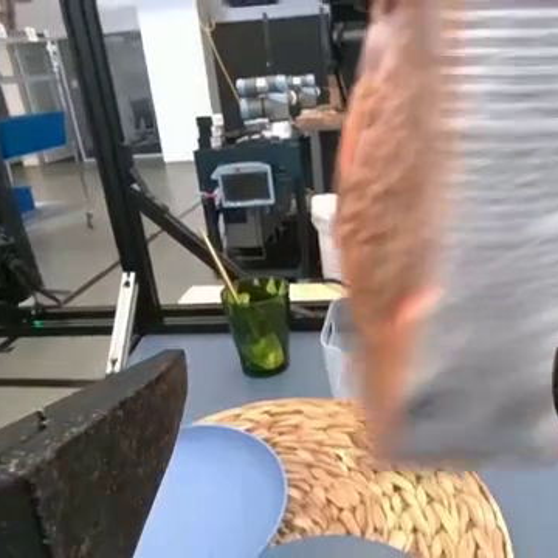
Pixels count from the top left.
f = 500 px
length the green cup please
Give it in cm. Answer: 12.7 centimeters, roughly.
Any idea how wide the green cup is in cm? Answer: 7.2 centimeters, roughly.
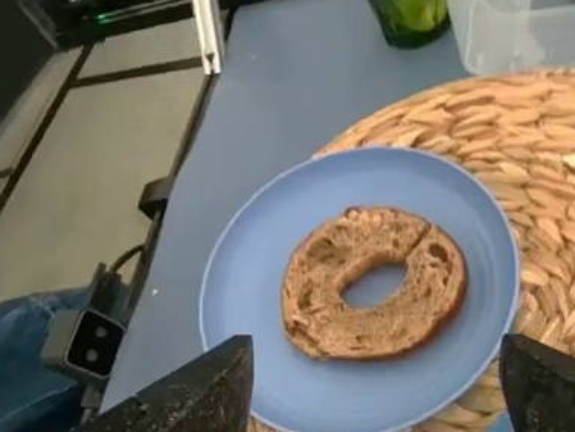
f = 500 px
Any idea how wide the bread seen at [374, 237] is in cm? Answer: 11.1 centimeters, roughly.
